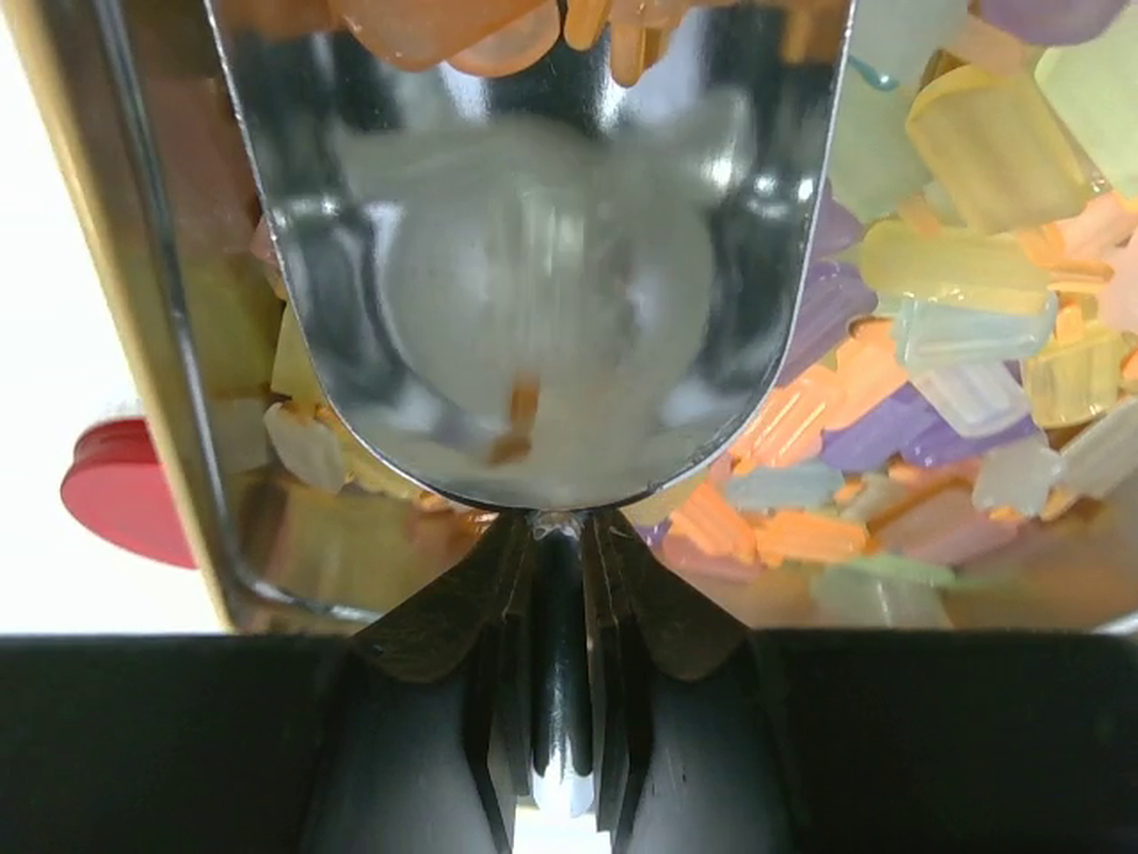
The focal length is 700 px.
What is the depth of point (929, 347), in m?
0.124
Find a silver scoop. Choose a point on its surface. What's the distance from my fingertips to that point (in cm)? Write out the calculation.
Where the fingertips would meet: at (551, 513), depth ~ 14.9 cm
Silver scoop: at (543, 262), depth ~ 10.5 cm
Forward = object depth - fingertip depth = 10.5 - 14.9 = -4.4 cm
Right of the fingertips ~ 0.0 cm
Down from the fingertips ~ -4.3 cm
Total distance = sqrt(forward**2 + right**2 + down**2) = sqrt((-4.4)**2 + 0.0**2 + (-4.3)**2) = 6.2 cm
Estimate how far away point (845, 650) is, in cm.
3.3
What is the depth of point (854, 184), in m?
0.104
